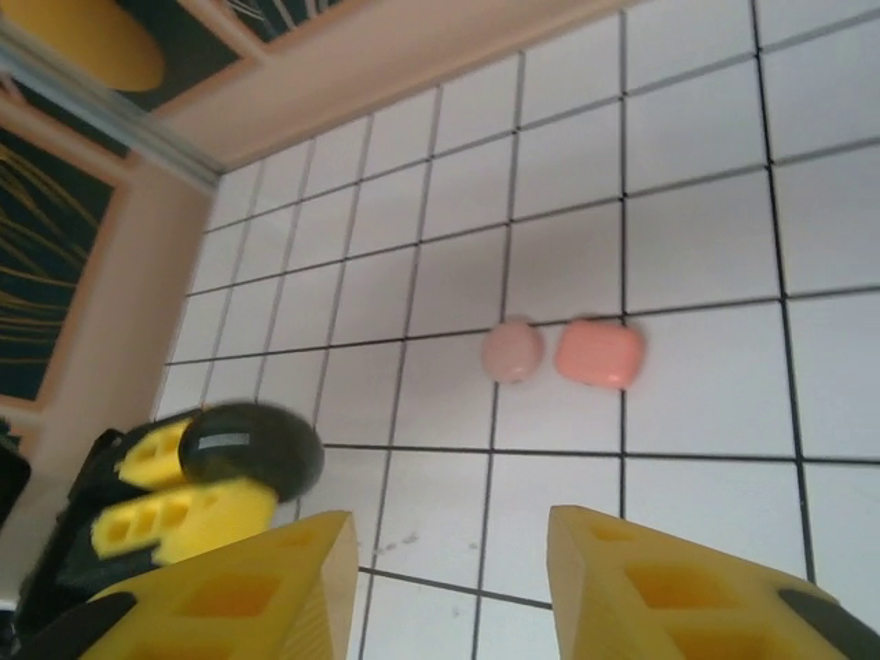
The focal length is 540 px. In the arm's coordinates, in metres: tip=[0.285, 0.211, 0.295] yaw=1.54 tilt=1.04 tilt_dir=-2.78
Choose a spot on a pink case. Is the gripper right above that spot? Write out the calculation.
Pink case: at (600, 354)
Where the gripper would land: (726, 577)
Offset right in the image ≈ -0.044 m
Offset up in the image ≈ 0.142 m
Image right, in the arm's axes = (cos(yaw), sin(yaw)) = (cos(1.54), sin(1.54)) = (0.031, 1.000)
Image up, in the arm's axes = (-sin(yaw), cos(yaw)) = (-1.000, 0.031)
Move = offset right * image right + offset up * image up = -0.044 * (0.031, 1.000) + 0.142 * (-1.000, 0.031) = (-0.143, -0.040) m
Target = tip + move = (0.285, 0.211) + (-0.143, -0.040) = (0.142, 0.171) m
Distance to move = sqrt((-0.143)^2 + (-0.040)^2) = 0.148 m
Lined up (within 0.02 m)? 0.148 >= 0.02, so no
